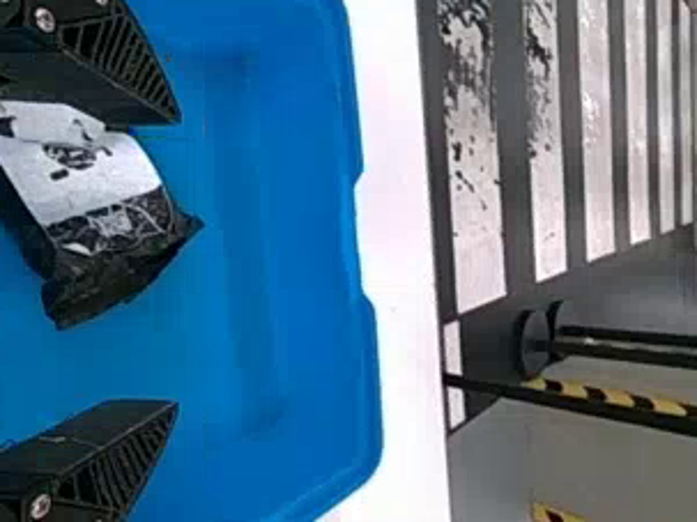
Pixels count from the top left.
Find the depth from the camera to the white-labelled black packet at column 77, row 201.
22.6 cm
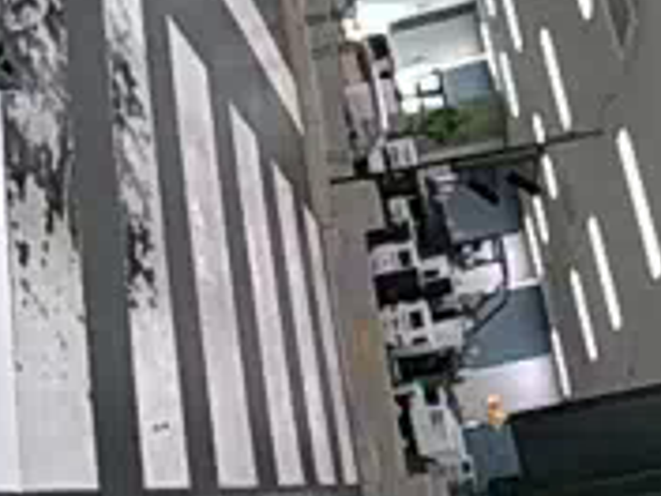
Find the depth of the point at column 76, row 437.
227.2 cm
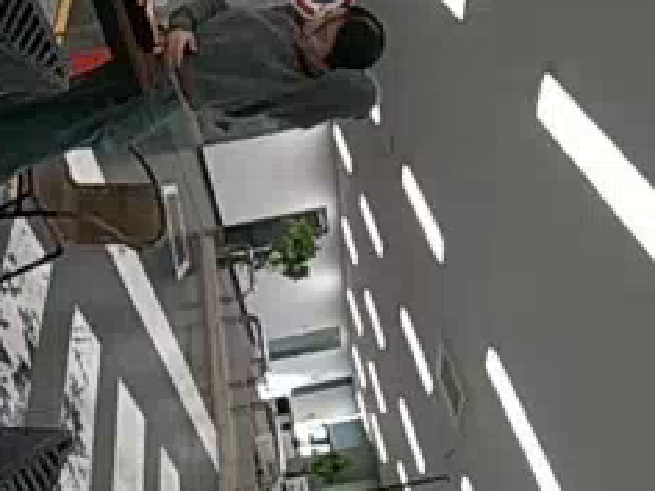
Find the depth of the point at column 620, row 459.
328.2 cm
